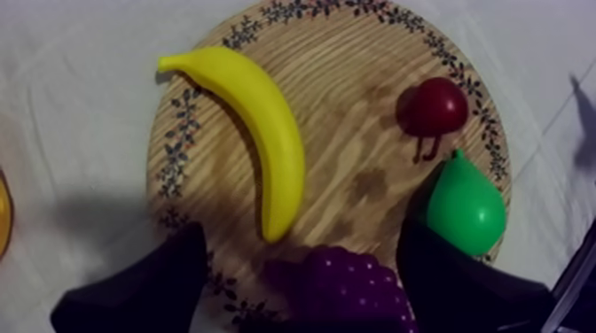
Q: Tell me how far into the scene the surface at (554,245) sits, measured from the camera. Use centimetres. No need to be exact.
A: 31
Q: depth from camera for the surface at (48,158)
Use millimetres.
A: 228
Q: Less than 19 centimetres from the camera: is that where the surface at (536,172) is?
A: no
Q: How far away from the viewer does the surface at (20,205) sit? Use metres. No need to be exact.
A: 0.22
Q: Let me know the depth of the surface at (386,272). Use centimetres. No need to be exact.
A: 22
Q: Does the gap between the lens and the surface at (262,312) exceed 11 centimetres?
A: yes
